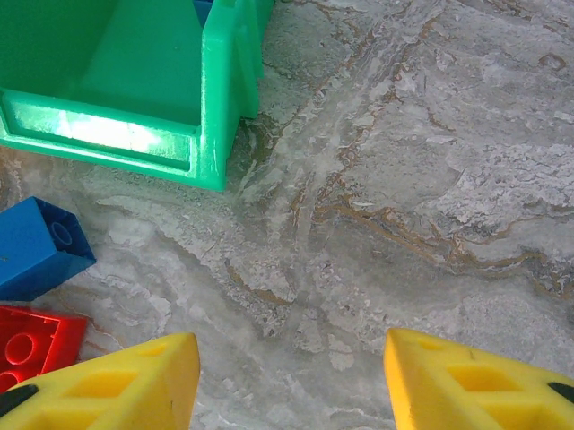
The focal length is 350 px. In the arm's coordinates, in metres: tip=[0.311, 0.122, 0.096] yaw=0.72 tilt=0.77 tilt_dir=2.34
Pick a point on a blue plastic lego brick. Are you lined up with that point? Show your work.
Blue plastic lego brick: pixel (45, 248)
Going straight down, the gripper lands at: (299, 341)
Error right in the picture ≈ -0.110 m
Error up in the picture ≈ 0.041 m
Picture right, in the arm's axes = (cos(yaw), sin(yaw)) = (cos(0.72), sin(0.72)) = (0.752, 0.659)
Picture up, in the arm's axes = (-sin(yaw), cos(yaw)) = (-0.659, 0.752)
Move = error right × picture right + error up × picture up = -0.110 × (0.752, 0.659) + 0.041 × (-0.659, 0.752) = (-0.110, -0.042) m
Target = tip + move = (0.311, 0.122) + (-0.110, -0.042) = (0.201, 0.080) m
Length of the move = √((-0.110)² + (-0.042)²) = 0.118 m
Lined up (within 0.02 m)? 0.118 ≥ 0.02, so no
